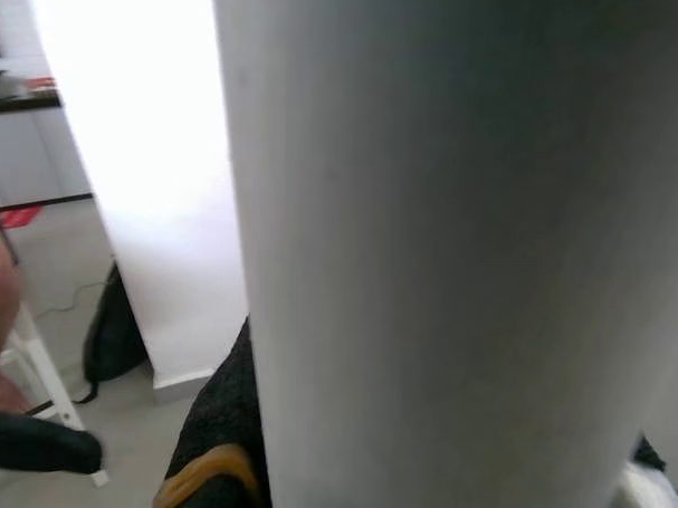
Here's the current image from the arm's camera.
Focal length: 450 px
**Depth to the leg at column 430, row 258, please.**
Roughly 1.8 inches

**How far apart, point to point, are point column 340, row 399 and the leg at column 430, row 258?**
Roughly 0.8 inches

**Need depth of point column 342, row 274 from the camera.**
Roughly 1.9 inches

**Give me the range from the camera to point column 332, row 98.**
Roughly 1.7 inches

**Compute the depth of point column 85, row 18 in camera coordinates.**
Roughly 33.1 inches

